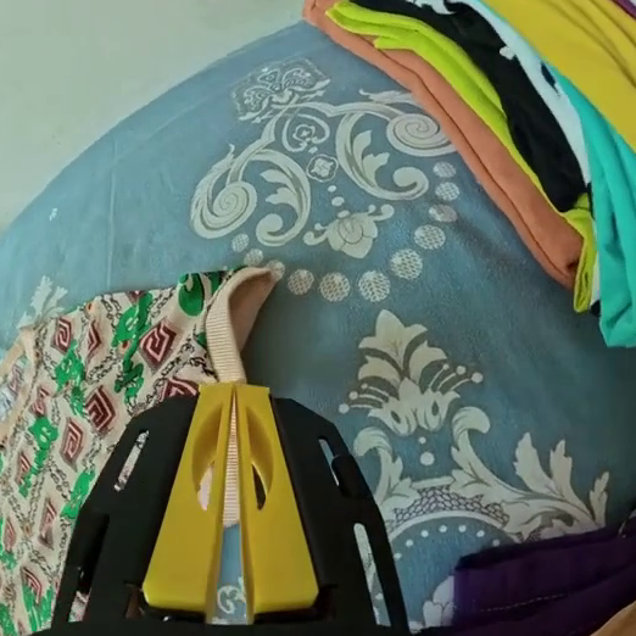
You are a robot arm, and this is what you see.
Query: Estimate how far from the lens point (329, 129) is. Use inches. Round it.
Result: About 10in.
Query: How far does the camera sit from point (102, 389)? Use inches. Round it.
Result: It's 8in away.
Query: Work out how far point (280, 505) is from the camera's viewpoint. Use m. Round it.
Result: That's 0.07m.
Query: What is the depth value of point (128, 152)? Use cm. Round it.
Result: Roughly 35cm from the viewpoint.
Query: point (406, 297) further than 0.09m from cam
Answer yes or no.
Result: yes
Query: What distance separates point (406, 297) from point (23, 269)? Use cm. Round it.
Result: My estimate is 48cm.
